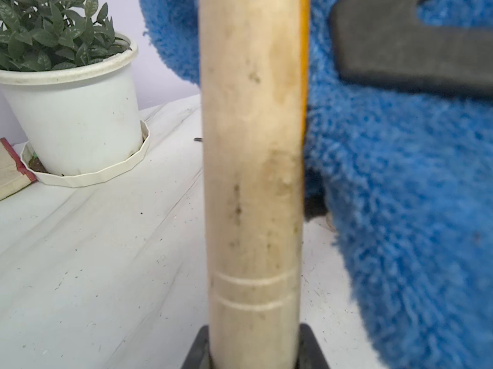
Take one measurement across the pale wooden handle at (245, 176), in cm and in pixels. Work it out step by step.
Actual size: about 2.0 cm
Edges: (204, 178), (302, 175)
Size in pixels = sqrt((302 - 204)^2 + (178 - 175)^2) = 98 px
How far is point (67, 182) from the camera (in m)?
0.376
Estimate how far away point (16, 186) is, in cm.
36.8
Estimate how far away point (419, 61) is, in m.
0.054
